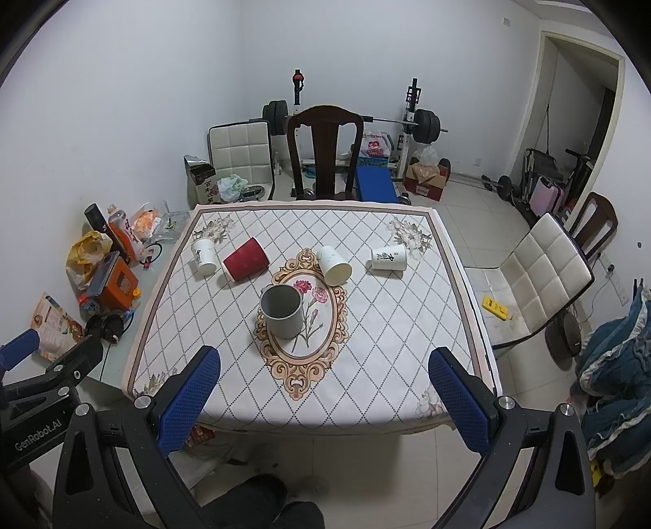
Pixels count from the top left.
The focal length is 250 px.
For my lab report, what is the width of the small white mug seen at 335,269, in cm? The small white mug seen at 335,269: about 6.2cm.
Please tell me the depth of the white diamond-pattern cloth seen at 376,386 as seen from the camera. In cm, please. Its depth is about 47.4cm.
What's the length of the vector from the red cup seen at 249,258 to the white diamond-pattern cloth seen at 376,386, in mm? Looks like 424mm.
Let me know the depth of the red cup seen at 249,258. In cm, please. 60.9cm, roughly.
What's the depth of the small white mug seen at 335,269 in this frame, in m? Estimated at 0.597m.
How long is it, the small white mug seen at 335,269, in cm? It's 10.3cm long.
